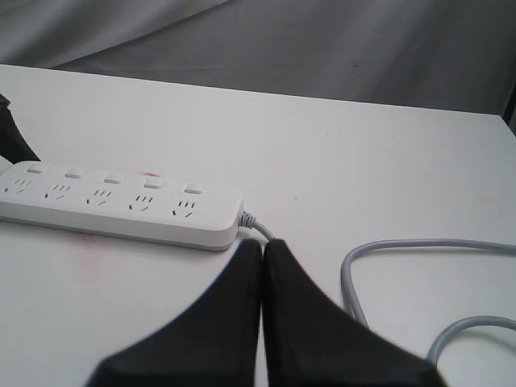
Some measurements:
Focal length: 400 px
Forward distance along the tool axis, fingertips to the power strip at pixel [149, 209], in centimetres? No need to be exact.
Approximately 24 cm.
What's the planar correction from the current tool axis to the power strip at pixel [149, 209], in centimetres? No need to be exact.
You'd move 10 cm left and 9 cm down.
